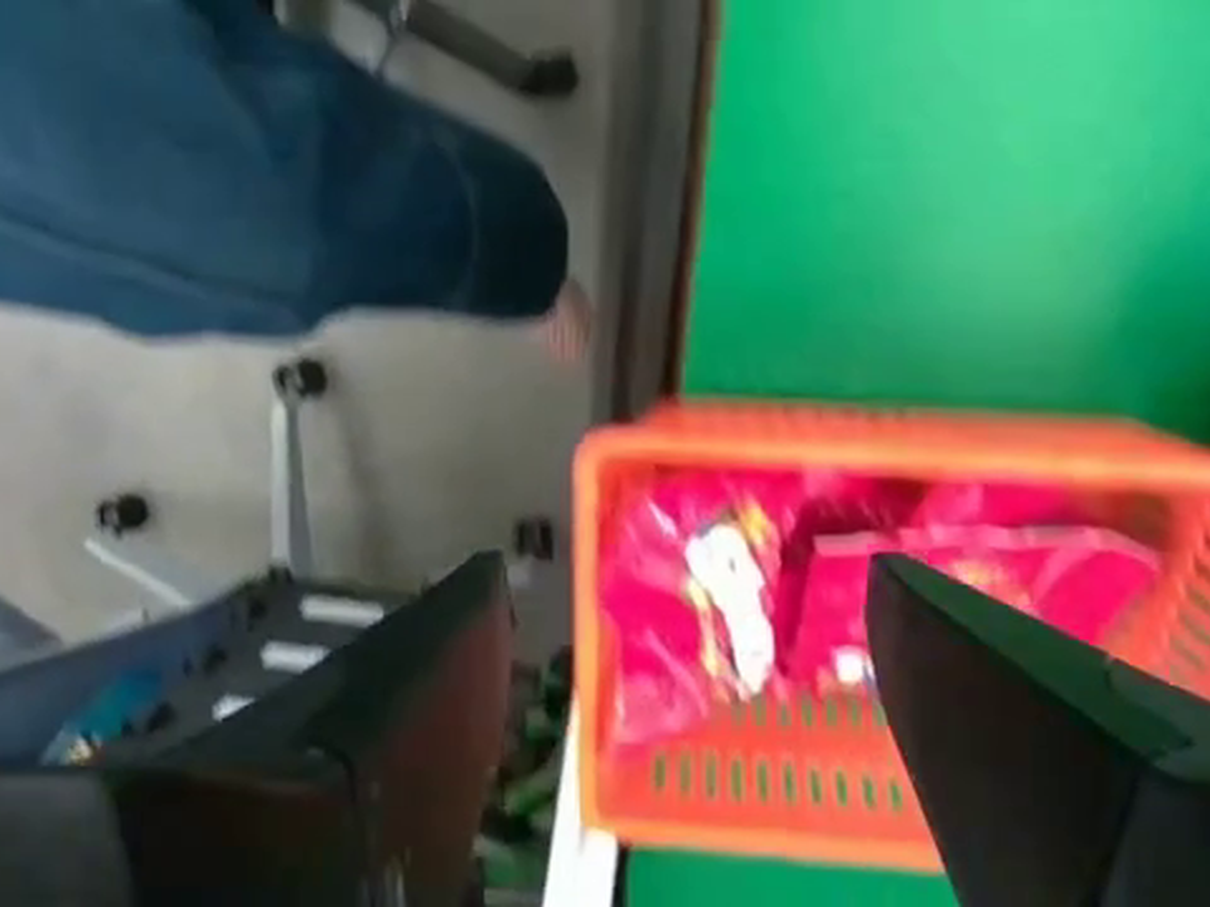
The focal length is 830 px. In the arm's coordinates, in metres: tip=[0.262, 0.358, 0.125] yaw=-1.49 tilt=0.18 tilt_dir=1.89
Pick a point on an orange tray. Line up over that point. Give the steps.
Orange tray: pixel (812, 782)
Going straight down, the gripper lands at: (731, 424)
Gap right in the image ≈ 0.027 m
Gap up in the image ≈ -0.102 m
Image right, in the arm's axes = (cos(yaw), sin(yaw)) = (cos(-1.49), sin(-1.49)) = (0.081, -0.997)
Image up, in the arm's axes = (-sin(yaw), cos(yaw)) = (0.997, 0.081)
Move = gap right × image right + gap up × image up = 0.027 × (0.081, -0.997) + (-0.102) × (0.997, 0.081) = (-0.100, -0.035) m
Target = tip + move = (0.262, 0.358) + (-0.100, -0.035) = (0.162, 0.323) m
Distance to move = √((-0.100)² + (-0.035)²) = 0.106 m
Lined up to begin with (within 0.02 m)? 0.106 ≥ 0.02, so no
